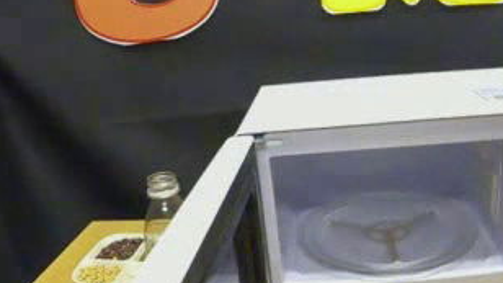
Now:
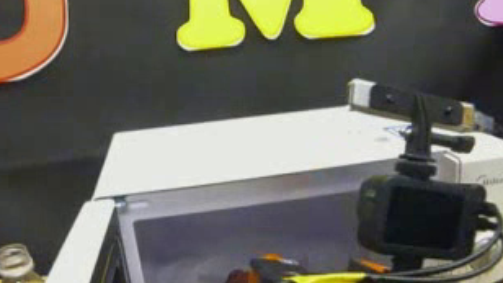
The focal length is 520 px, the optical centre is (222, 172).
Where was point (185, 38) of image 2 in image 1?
[329, 3]
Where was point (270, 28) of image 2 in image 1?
out of view
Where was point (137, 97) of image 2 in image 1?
[286, 56]
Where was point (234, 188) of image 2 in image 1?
[359, 133]
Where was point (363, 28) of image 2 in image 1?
out of view
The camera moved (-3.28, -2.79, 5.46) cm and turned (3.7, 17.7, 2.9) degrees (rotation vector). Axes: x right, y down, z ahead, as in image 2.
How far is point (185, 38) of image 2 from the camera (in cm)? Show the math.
In image 1: (329, 3)
Lens distortion: too large to triangulate
Estimated depth ~ 81.7 cm
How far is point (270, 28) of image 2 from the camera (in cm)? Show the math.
In image 1: out of view, so can't triangulate
Estimated depth ~ 84.0 cm
